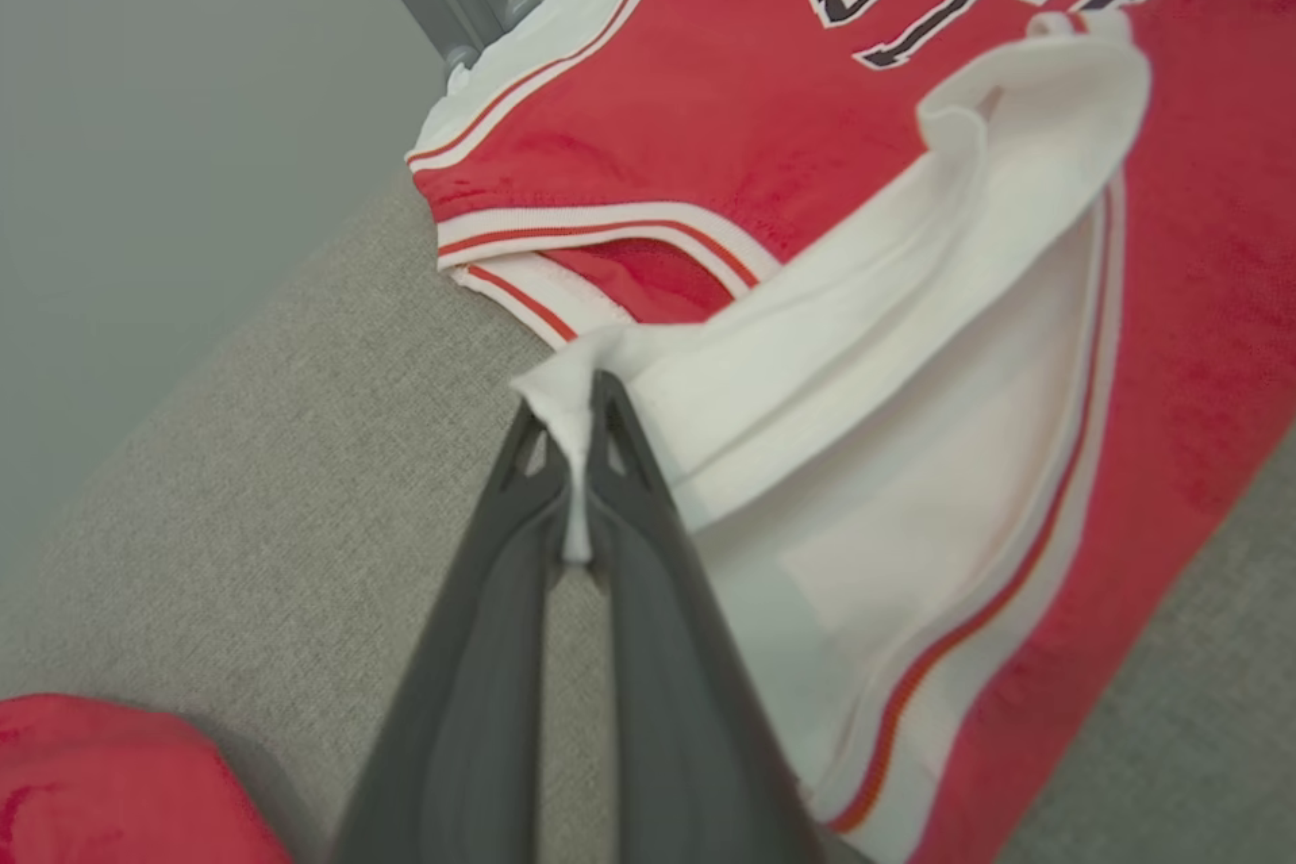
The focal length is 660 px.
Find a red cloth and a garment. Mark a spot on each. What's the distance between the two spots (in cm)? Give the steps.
Red cloth: at (43, 778), depth ≈ 17.3 cm
Garment: at (931, 642), depth ≈ 11.3 cm
Offset in the image plane ≈ 21.6 cm
Depth offset = 17.3 - 11.3 = 6.0 cm
Distance = √(offset in the image plane² + depth offset²) = √(21.6² + 6.0²) = 22.4 cm
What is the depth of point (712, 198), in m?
0.187
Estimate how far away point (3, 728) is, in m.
0.196
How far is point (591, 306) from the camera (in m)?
0.195
